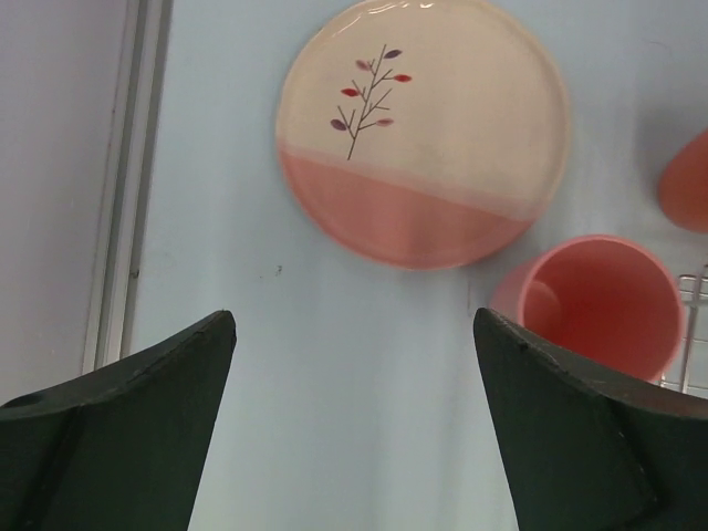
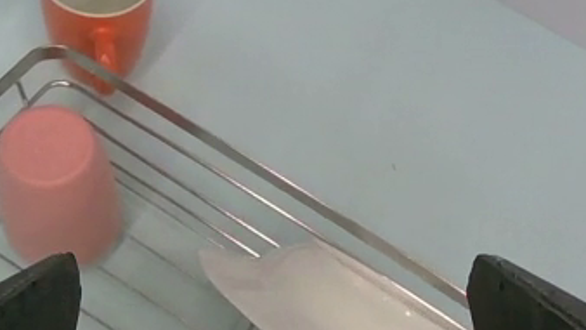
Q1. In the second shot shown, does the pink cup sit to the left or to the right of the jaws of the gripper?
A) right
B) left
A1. B) left

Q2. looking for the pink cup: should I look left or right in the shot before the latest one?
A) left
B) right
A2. B) right

